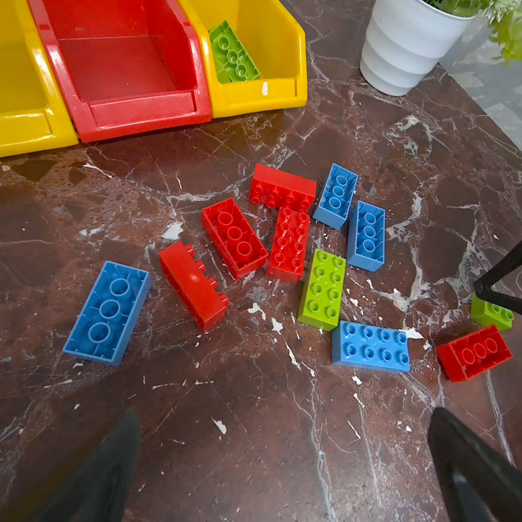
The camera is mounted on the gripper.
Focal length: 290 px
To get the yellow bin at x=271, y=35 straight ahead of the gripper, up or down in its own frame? up
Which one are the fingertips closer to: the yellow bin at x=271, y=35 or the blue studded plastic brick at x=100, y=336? blue studded plastic brick
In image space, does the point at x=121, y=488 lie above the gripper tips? no
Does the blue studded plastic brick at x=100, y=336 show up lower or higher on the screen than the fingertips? higher
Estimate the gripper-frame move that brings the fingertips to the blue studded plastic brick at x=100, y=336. left 128 mm, down 50 mm, forward 98 mm
